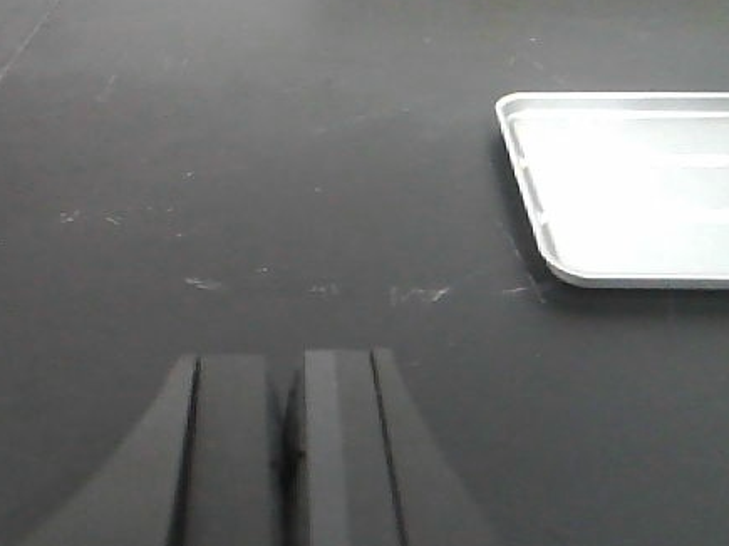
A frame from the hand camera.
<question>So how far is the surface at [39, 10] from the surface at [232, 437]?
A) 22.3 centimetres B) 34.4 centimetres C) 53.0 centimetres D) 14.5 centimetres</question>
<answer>C</answer>
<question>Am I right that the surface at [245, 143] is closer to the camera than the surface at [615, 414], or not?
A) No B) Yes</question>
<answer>A</answer>
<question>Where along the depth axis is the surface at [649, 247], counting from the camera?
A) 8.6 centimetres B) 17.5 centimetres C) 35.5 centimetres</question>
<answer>C</answer>
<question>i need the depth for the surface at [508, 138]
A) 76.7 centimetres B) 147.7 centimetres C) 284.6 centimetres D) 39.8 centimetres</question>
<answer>D</answer>
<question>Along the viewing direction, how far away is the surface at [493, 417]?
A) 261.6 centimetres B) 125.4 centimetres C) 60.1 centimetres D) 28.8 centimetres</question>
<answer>D</answer>
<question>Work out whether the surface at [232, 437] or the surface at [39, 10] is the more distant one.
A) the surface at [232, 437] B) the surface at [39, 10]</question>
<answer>B</answer>
